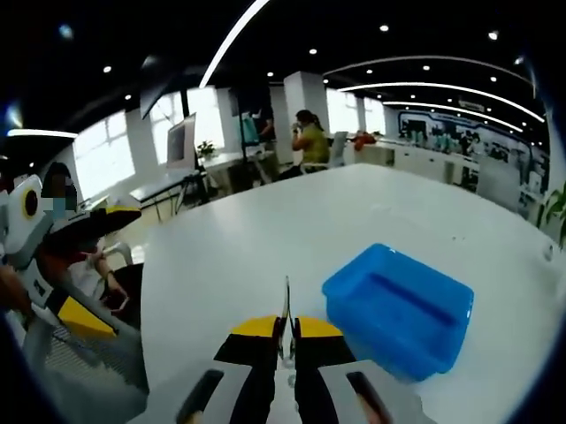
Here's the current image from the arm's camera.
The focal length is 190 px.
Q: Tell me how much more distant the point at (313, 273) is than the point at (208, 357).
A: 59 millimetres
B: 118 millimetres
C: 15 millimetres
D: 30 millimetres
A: B: 118 millimetres
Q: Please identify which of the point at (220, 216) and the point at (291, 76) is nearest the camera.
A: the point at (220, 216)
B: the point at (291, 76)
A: A: the point at (220, 216)
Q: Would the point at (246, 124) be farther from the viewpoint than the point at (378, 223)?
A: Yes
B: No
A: A: Yes
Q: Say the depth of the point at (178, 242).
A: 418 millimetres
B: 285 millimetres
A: A: 418 millimetres
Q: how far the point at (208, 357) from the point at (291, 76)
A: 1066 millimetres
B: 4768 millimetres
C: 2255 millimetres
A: B: 4768 millimetres
